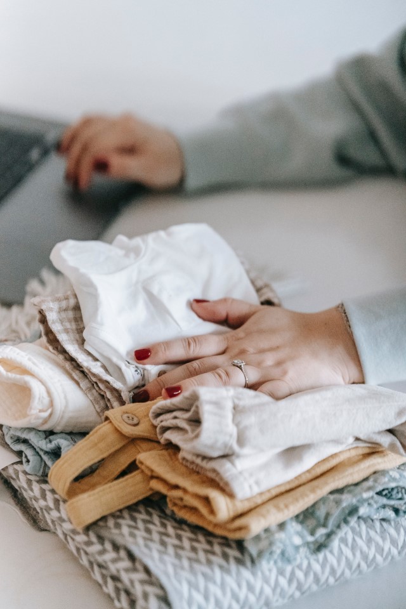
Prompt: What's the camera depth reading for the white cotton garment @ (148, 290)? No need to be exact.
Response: 71 centimeters

